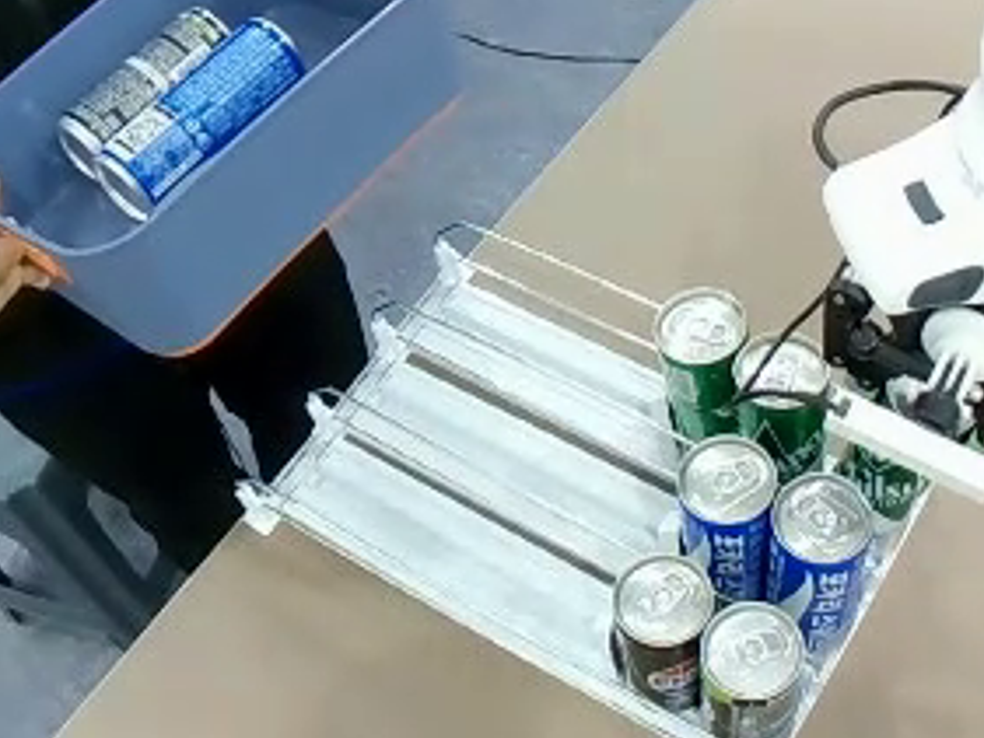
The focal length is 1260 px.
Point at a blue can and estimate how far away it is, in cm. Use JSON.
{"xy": [257, 68], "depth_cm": 69.7}
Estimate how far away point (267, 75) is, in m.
0.70
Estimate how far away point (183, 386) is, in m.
1.10
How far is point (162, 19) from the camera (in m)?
0.73
